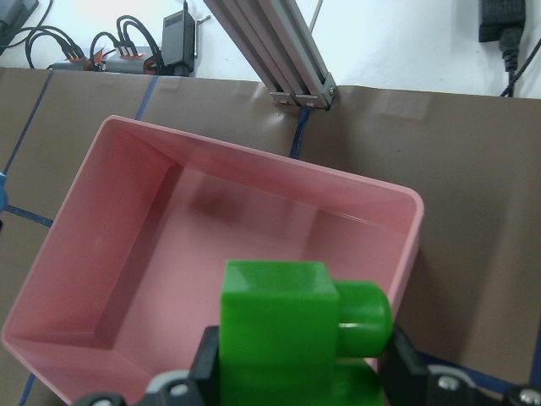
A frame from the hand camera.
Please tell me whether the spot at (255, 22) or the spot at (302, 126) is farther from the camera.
The spot at (302, 126)
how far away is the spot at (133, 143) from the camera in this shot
17.0 inches
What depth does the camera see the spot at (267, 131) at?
17.4 inches
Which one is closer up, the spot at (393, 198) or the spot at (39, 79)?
The spot at (393, 198)
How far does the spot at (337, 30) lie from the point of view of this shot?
21.3 inches
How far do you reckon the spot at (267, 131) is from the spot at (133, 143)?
5.8 inches
